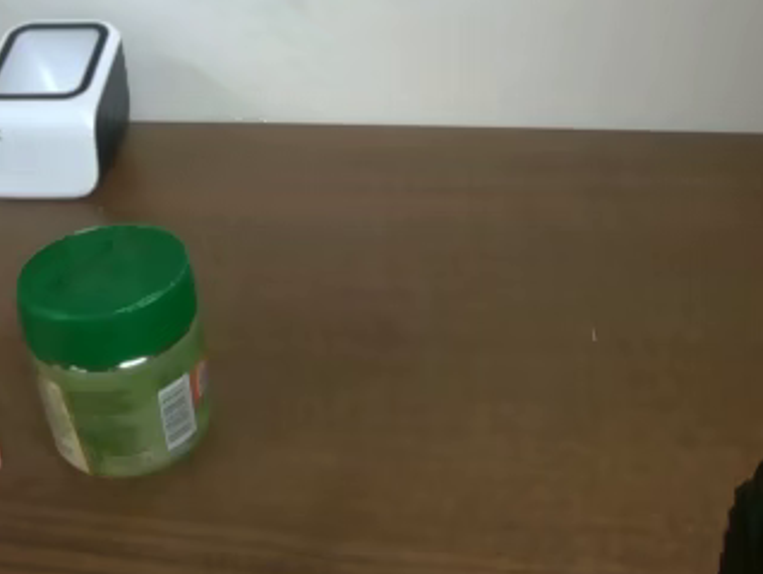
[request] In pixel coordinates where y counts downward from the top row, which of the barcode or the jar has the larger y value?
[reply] The barcode
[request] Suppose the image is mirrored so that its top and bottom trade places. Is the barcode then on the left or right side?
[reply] Left
